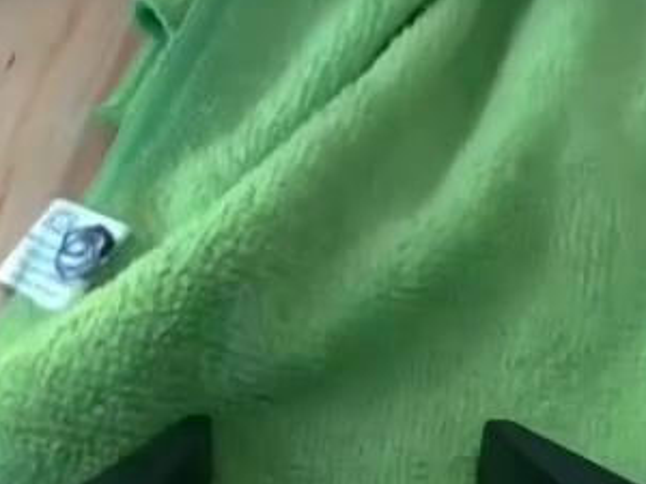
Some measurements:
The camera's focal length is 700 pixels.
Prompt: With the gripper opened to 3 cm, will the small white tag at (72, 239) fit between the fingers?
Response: Yes.

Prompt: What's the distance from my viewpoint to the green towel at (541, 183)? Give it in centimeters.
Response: 12

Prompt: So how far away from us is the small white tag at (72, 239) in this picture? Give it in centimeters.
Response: 12

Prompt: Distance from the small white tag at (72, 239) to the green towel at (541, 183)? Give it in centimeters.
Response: 8

